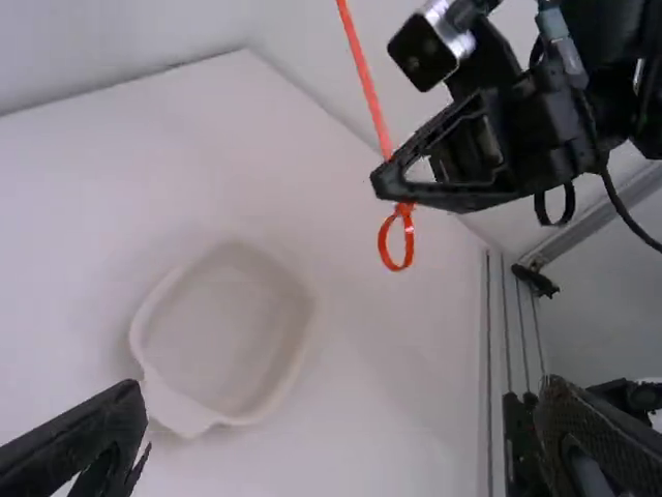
[request] Could you tell me how far to the left or right the dish at [140, 331] is from the fingers?
[reply] Left: 160 mm.
[request] Give me the depth of the dish at [140, 331].
[reply] 320 mm.
